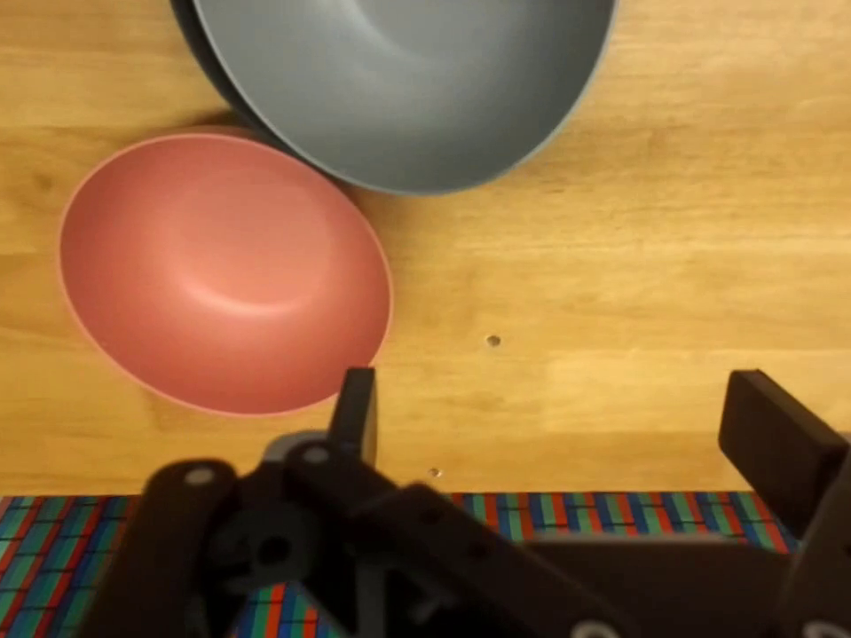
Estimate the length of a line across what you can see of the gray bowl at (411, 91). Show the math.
Actual size: about 14.5 cm
Opposite edges: (239, 97), (579, 97)
Size in pixels = 579 - 239 = 340 px
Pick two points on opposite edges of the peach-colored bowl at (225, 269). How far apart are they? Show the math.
Actual size: about 16.8 cm
Opposite edges: (72, 198), (376, 351)
Size in pixels = sqrt((376 - 72)^2 + (351 - 198)^2) = 340 px
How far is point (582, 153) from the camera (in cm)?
36.3
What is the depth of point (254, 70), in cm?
28.5
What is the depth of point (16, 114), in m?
0.348
